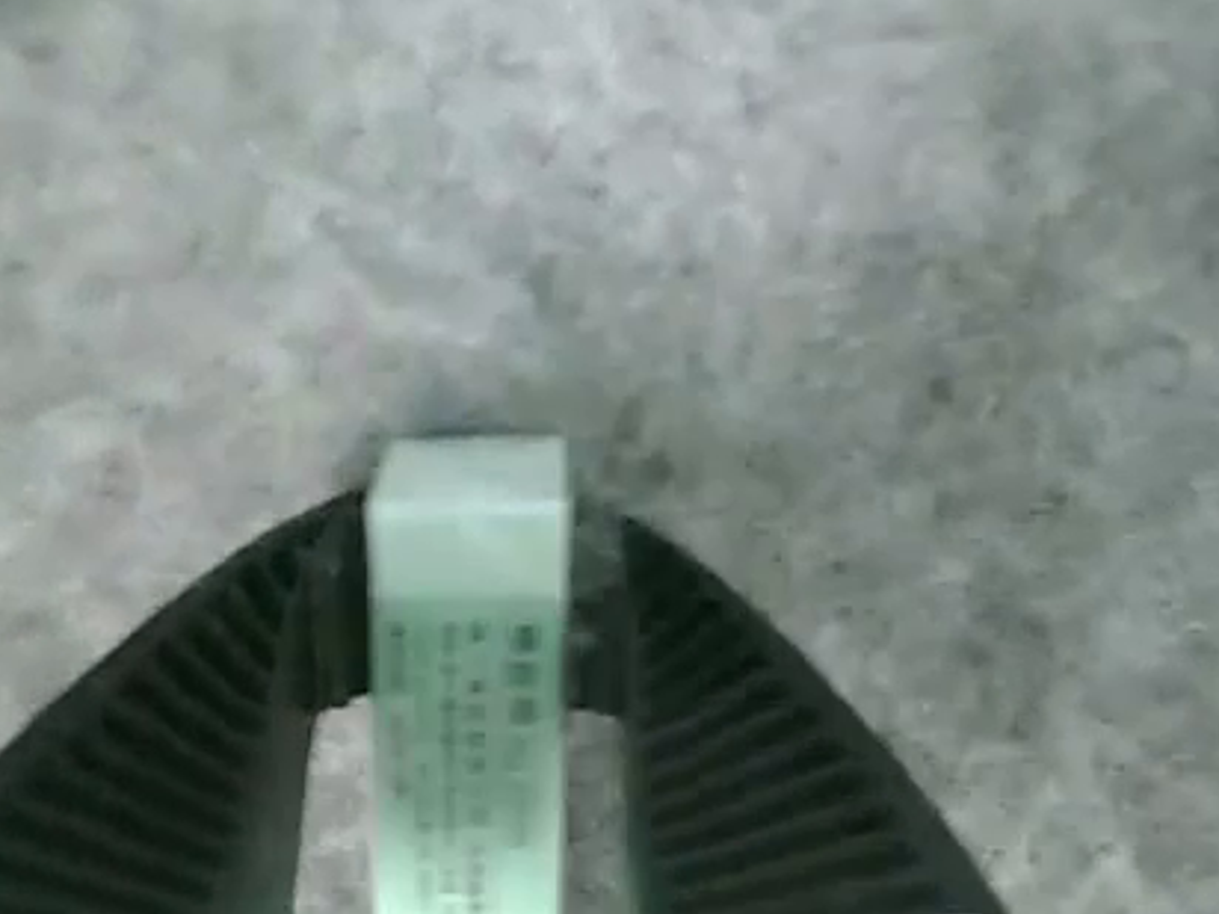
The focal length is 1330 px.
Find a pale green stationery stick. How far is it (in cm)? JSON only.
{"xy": [466, 740], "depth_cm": 11.4}
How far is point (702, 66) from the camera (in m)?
0.114
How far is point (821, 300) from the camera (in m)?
0.119
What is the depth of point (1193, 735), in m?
0.130
